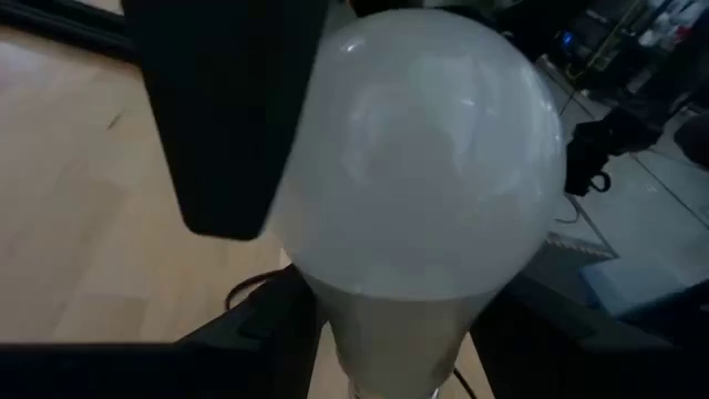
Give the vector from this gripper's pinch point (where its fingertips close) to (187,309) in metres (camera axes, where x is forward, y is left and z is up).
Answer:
(0.154, 0.135, -0.061)

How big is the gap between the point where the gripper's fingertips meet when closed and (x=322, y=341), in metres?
0.206

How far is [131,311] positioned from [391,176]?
0.849 feet

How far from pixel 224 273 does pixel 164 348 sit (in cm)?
28.1

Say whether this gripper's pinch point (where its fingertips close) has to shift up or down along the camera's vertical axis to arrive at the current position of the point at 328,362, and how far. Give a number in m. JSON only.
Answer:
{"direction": "down", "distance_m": 0.105}

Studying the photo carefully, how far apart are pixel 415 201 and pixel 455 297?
0.020 m

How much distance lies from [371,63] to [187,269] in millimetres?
275

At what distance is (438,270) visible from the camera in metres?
0.066

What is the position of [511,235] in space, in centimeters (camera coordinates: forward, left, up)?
(6.4, -2.8, -0.6)

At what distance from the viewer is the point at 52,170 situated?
0.304 meters

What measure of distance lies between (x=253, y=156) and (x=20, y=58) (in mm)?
510

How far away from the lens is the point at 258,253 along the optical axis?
32.6cm

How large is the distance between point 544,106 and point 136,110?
446 millimetres

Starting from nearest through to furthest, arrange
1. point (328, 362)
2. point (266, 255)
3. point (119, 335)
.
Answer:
1. point (119, 335)
2. point (328, 362)
3. point (266, 255)

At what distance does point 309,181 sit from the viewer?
63mm

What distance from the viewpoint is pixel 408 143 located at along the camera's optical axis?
62 mm

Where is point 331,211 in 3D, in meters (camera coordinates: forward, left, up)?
(0.065, 0.005, -0.002)

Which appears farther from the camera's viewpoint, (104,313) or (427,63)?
(104,313)

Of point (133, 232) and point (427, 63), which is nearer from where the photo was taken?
point (427, 63)

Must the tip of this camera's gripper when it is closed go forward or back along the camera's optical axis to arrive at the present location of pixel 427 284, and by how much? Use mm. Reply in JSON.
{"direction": "back", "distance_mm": 43}

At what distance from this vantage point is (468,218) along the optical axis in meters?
0.064

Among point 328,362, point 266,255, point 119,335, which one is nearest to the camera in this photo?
point 119,335

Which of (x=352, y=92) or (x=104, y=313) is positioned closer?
(x=352, y=92)

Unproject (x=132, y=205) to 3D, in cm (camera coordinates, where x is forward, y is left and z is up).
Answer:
(31.0, 19.6, -0.3)

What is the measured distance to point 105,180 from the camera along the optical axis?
0.318 m

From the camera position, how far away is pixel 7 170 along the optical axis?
288 millimetres

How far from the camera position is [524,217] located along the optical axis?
0.064 m
